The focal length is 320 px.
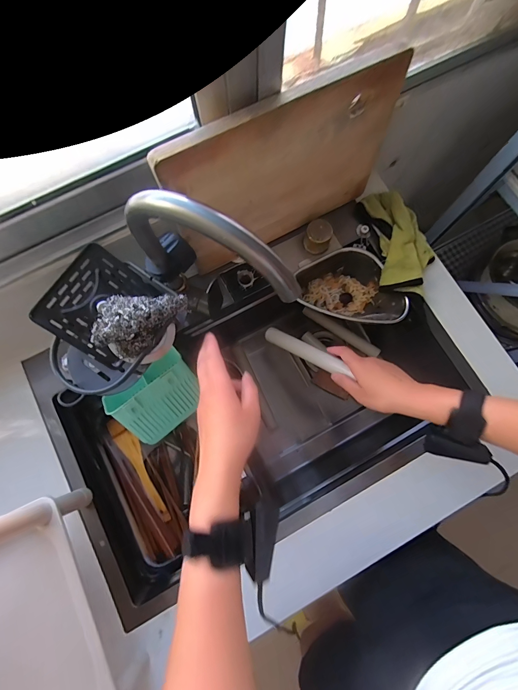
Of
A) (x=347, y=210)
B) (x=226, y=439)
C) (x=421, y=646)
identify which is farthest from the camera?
(x=347, y=210)

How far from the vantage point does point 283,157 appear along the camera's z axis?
449 millimetres

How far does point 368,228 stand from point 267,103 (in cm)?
31.3

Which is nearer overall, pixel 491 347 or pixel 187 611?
pixel 187 611

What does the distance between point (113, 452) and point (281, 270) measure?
47.8 centimetres

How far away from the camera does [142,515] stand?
22.35 inches

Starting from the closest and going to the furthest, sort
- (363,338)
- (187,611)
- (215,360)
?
(187,611) < (215,360) < (363,338)

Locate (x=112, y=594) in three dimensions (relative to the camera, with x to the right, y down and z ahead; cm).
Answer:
(-21.7, 37.1, 48.1)

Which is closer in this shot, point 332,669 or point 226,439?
point 226,439

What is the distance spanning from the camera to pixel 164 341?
0.447m

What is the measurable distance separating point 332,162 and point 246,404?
0.400m

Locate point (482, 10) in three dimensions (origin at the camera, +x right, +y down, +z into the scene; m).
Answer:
(0.293, -0.439, 0.425)

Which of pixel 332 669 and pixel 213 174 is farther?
pixel 332 669

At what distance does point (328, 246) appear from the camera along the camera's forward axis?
60.1 centimetres

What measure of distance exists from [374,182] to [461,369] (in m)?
0.386

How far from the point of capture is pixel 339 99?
0.403 metres

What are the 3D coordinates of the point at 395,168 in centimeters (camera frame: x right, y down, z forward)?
(32.0, -41.4, 76.1)

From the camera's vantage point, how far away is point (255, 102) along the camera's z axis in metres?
0.378

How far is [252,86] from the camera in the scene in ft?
1.189

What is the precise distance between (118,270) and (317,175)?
13.33 inches

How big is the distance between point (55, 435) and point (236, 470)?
40.0 cm

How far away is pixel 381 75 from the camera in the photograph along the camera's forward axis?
40.6cm

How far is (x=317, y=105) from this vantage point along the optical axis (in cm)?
39.2
